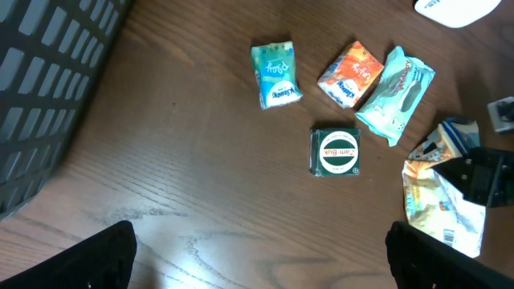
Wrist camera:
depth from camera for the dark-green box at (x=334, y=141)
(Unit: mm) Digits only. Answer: 340
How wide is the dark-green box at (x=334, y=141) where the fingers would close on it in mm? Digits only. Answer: 66
